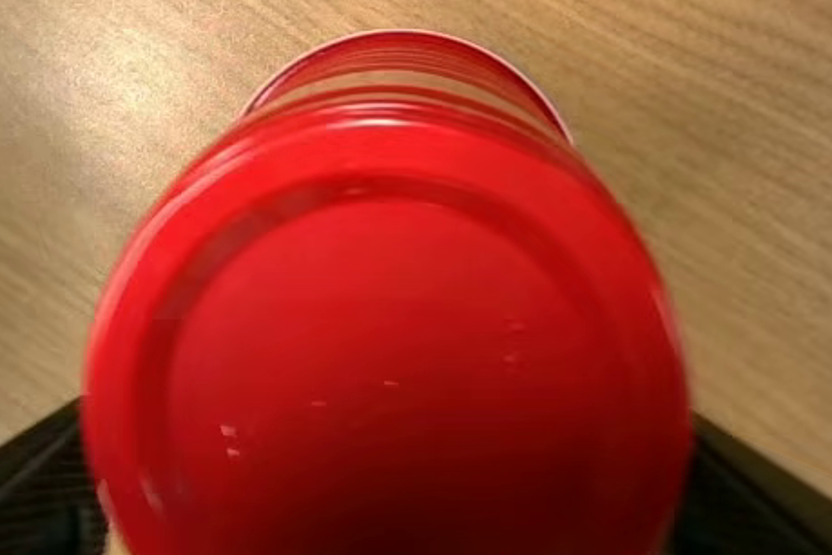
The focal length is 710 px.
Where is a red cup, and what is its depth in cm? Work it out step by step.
Pixel: (386, 381)
Opposite edges: (96, 320), (671, 320)
Span in pixels = 671 - 96 = 575 px
Real span: about 5.8 cm
Depth = focal length * real span / span in pixels = 710 * 5.8 / 575 = 7.2 cm
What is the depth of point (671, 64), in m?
0.175
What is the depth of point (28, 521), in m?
0.074
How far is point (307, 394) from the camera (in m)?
0.070
